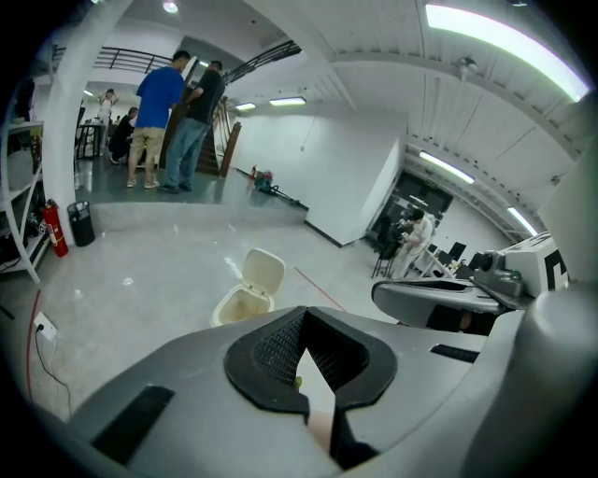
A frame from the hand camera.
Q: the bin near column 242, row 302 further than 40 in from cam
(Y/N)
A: N.
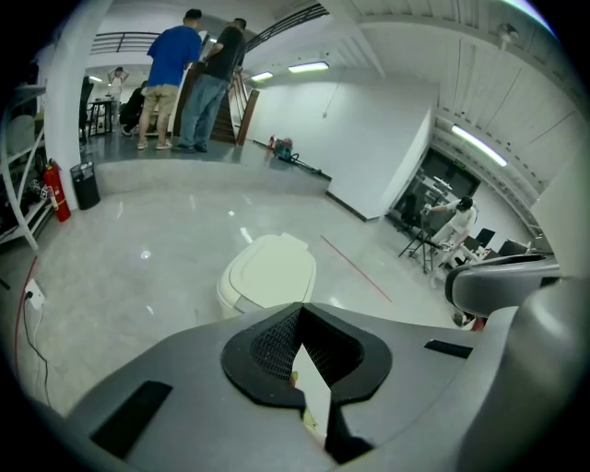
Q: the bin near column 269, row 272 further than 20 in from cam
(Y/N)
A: N.
